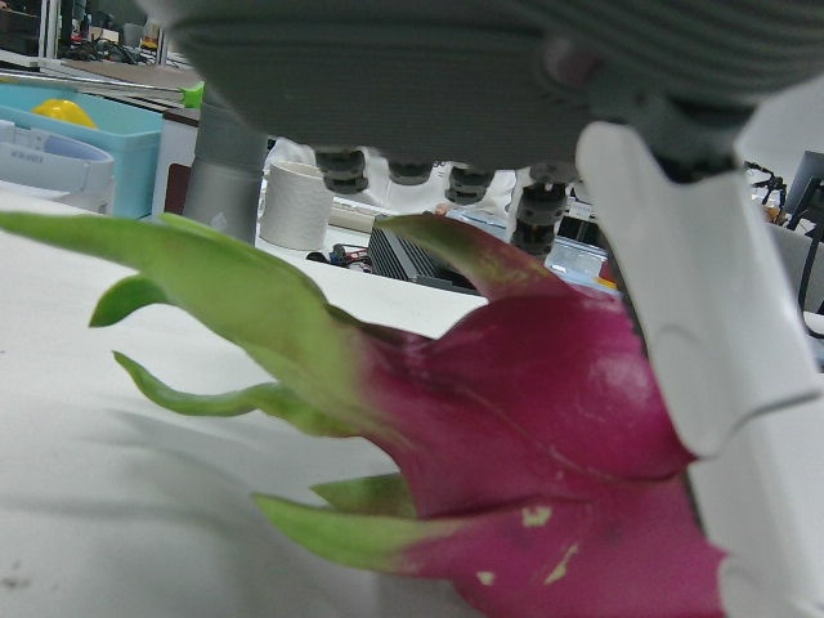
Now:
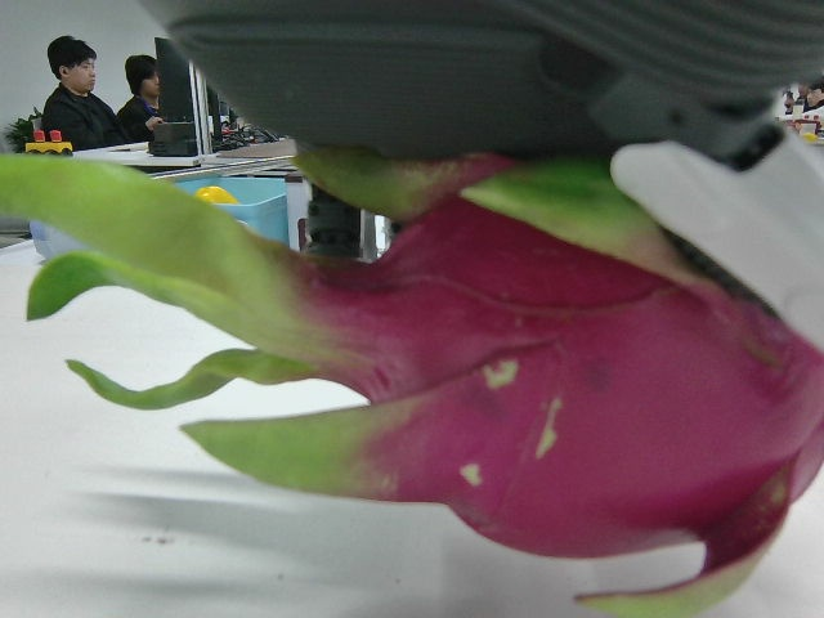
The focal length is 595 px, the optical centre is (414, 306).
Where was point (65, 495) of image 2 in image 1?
out of view
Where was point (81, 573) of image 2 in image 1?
out of view
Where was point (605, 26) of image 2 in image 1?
on the gripper
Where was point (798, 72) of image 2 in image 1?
on the gripper
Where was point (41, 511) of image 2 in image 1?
out of view
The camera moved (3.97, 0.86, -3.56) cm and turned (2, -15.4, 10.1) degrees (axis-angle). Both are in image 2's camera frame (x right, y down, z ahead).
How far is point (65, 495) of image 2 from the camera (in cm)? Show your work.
In image 1: out of view, so can't triangulate
Depth by eye ≈ 22.2 cm
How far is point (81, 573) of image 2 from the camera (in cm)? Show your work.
In image 1: out of view, so can't triangulate
Depth by eye ≈ 18.5 cm
